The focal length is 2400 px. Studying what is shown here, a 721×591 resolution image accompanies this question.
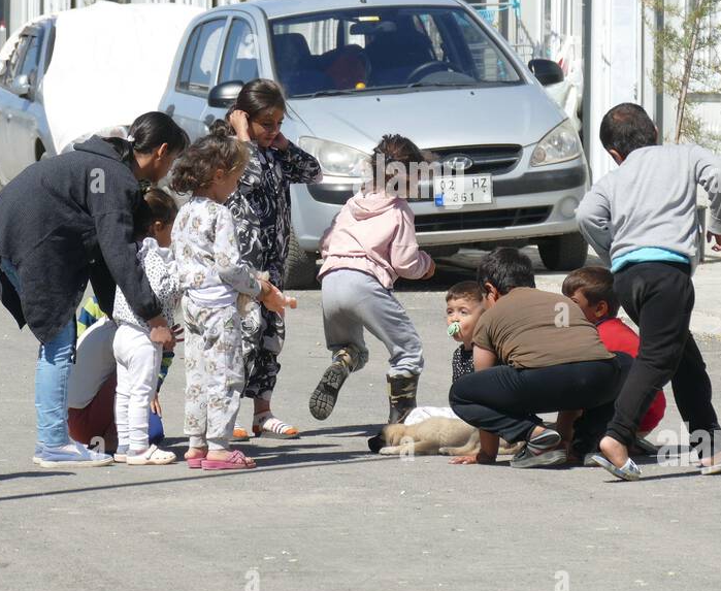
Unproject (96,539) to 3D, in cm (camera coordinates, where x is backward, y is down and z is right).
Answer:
(-829, 84, -91)

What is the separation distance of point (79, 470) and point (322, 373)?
3.25m

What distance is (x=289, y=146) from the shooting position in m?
10.8

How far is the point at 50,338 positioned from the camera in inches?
385

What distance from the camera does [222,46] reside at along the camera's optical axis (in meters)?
18.1

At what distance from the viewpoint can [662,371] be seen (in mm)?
9458

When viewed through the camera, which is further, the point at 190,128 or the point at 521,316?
the point at 190,128

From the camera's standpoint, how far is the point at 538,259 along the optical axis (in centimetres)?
1882

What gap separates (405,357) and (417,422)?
0.36 m

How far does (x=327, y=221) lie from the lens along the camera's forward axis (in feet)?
53.6

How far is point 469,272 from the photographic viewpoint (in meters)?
17.8

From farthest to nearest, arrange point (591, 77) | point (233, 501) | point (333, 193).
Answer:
point (591, 77), point (333, 193), point (233, 501)

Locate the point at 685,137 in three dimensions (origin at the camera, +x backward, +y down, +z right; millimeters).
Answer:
(-19221, -1267, 2611)

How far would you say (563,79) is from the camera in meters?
19.4

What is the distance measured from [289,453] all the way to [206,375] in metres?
0.71

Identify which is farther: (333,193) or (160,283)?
(333,193)

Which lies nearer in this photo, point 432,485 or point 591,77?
point 432,485

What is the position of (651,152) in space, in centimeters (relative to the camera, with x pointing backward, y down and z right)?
(-979, -59, 119)

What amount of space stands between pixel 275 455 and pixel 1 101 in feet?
44.6

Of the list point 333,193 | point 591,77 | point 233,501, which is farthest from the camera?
point 591,77

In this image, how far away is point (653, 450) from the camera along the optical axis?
1016 centimetres

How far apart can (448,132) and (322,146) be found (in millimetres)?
889

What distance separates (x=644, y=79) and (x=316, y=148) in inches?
202
